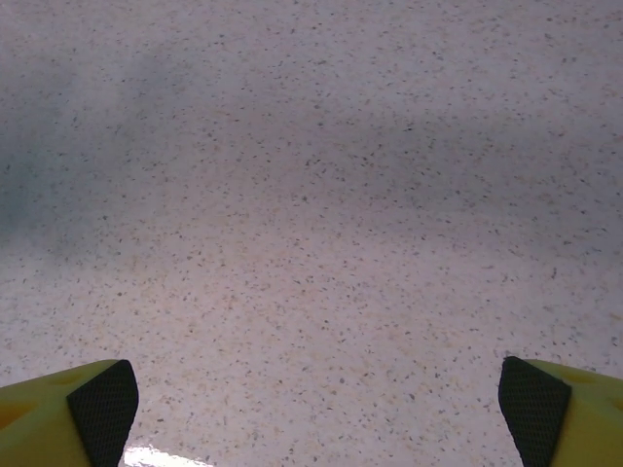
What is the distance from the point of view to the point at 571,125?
28.6 centimetres

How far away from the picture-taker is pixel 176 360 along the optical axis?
1.008ft

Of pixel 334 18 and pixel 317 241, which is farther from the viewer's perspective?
pixel 334 18

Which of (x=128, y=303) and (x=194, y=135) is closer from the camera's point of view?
(x=128, y=303)

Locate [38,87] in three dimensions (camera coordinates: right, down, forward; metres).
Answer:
(-0.294, -0.161, 0.403)

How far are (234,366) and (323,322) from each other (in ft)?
0.26

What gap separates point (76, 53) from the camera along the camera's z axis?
0.40 metres

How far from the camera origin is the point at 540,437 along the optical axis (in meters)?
0.08

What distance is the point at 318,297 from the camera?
0.971ft

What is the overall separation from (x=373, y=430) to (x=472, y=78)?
0.933 ft

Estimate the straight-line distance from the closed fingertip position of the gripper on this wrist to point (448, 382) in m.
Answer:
0.21

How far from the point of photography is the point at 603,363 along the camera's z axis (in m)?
0.25

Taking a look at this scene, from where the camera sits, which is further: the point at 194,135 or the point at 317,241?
the point at 194,135

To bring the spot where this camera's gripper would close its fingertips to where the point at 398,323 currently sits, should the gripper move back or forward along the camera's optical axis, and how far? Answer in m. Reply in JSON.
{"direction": "forward", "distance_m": 0.187}

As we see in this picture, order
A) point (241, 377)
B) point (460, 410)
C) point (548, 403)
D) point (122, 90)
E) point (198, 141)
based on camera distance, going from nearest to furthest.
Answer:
point (548, 403), point (460, 410), point (241, 377), point (198, 141), point (122, 90)

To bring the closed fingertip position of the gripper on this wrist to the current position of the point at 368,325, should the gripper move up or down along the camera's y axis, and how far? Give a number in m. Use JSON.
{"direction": "down", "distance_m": 0.031}

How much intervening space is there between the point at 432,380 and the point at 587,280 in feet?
0.42

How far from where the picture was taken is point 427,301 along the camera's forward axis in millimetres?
279

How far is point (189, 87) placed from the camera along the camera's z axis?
364 millimetres

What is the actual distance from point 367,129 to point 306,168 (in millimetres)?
61

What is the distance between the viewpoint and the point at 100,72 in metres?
0.39

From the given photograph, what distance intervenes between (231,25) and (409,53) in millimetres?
176

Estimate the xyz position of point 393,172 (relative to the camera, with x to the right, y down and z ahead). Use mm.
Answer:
(65, -52, 306)

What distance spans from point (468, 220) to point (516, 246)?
0.04 meters

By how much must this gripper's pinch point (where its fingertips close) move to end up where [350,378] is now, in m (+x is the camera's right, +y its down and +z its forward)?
(0.026, 0.069, 0.185)

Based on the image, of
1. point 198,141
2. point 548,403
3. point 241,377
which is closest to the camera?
point 548,403

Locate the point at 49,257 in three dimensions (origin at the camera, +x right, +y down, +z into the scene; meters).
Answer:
(-0.247, 0.019, 0.353)
